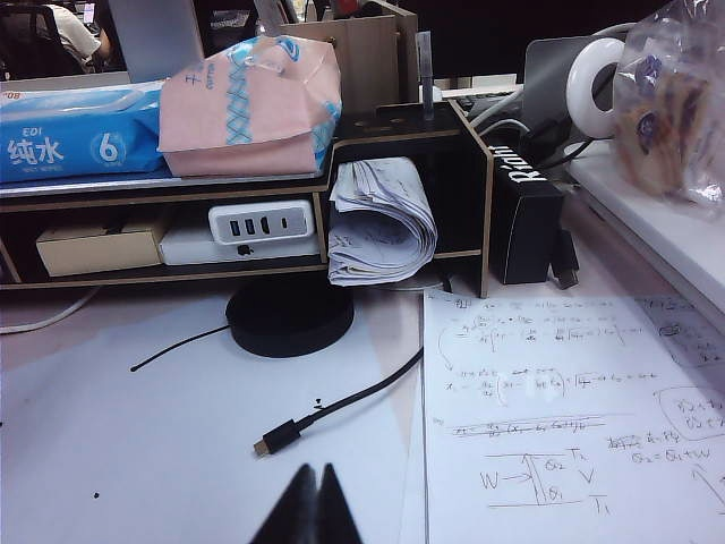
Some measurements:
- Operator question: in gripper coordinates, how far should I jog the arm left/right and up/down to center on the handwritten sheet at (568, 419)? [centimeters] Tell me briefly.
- The gripper should go 12.3 centimeters right and 15.3 centimeters down.
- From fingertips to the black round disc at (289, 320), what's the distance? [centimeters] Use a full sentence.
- The gap from the gripper tips to the black round disc at (289, 320) is around 29.2 centimeters.
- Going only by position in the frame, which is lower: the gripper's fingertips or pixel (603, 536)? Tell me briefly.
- In the frame, pixel (603, 536) appears lower than the gripper's fingertips.
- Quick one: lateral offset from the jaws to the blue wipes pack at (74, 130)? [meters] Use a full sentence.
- The TCP must translate sideways to align with the blue wipes pack at (74, 130), by 0.205 meters left.
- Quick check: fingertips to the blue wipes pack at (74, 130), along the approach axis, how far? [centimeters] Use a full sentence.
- The forward distance from the fingertips along the tool axis to the blue wipes pack at (74, 130) is 29.6 centimeters.
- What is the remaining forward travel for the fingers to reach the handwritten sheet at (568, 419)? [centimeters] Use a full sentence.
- For the fingertips to be even with the handwritten sheet at (568, 419), the arm must advance 15.5 centimeters.
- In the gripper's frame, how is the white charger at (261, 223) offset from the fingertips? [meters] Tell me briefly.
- You'd move 0.079 meters left, 0.092 meters down and 0.287 meters forward.
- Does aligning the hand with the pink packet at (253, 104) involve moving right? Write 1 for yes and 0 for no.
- 0
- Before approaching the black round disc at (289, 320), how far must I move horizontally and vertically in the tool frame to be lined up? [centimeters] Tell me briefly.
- It's 5.6 centimeters left and 15.0 centimeters down.
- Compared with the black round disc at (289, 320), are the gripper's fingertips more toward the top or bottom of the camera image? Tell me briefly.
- The gripper's fingertips are nearer the bottom of the camera image than the black round disc at (289, 320).
